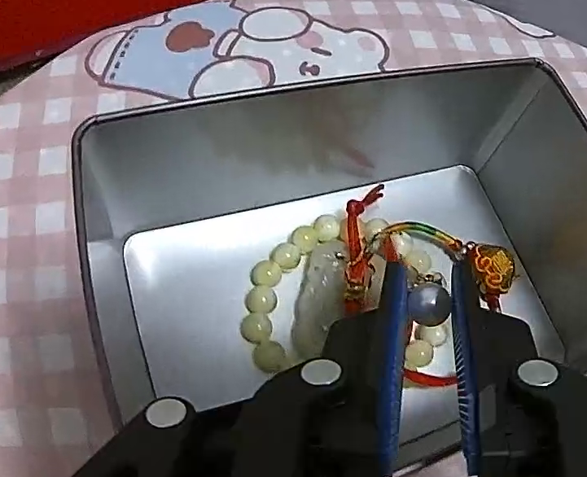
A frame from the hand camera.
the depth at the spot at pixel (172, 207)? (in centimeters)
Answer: 16.1 cm
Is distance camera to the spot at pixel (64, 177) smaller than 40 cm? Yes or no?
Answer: yes
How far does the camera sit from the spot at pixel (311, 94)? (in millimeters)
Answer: 126 mm
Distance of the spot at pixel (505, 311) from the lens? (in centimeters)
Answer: 17.3 cm
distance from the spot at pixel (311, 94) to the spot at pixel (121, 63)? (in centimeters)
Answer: 11.5 cm
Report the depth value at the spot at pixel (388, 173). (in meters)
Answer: 0.183 m
